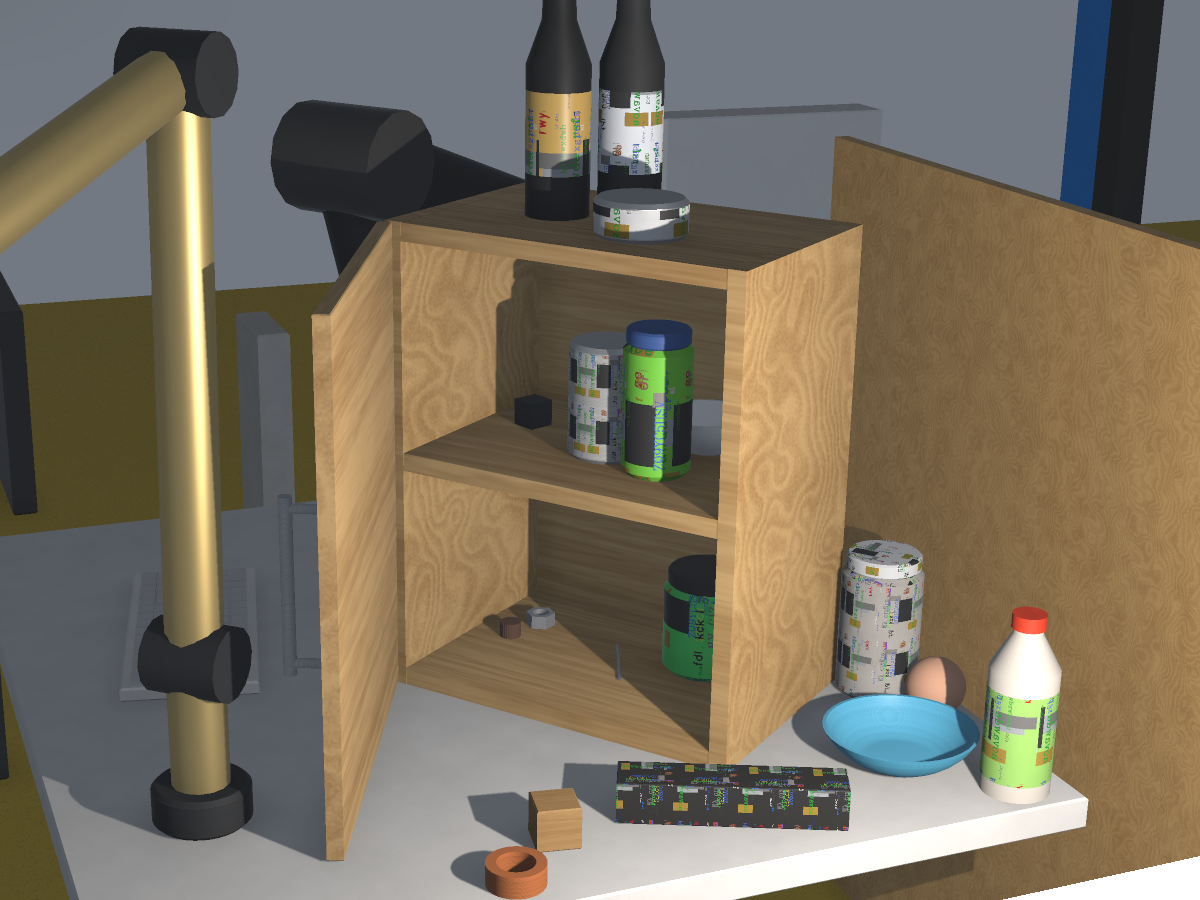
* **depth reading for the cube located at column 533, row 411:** 1.90m
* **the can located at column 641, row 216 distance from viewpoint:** 1.67m
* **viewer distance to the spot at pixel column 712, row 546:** 1.96m
